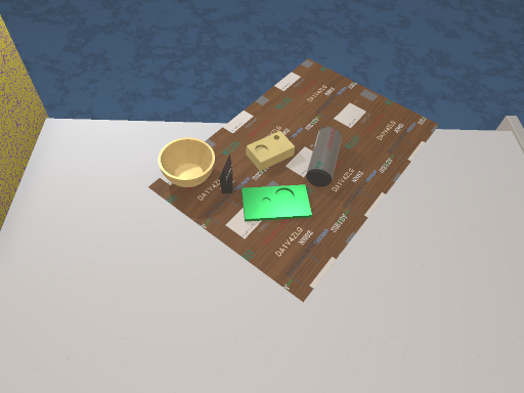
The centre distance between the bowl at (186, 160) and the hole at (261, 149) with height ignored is 16.0cm.
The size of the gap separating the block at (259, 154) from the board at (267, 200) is 4.8cm.
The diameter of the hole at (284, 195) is 3.8cm.
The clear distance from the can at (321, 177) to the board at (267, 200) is 0.9cm.
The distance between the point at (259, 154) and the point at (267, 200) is 10.6cm.
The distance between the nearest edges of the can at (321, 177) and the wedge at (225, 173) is 15.1cm.
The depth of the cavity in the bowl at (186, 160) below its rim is 5.0cm.
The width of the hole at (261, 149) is 2.8cm.
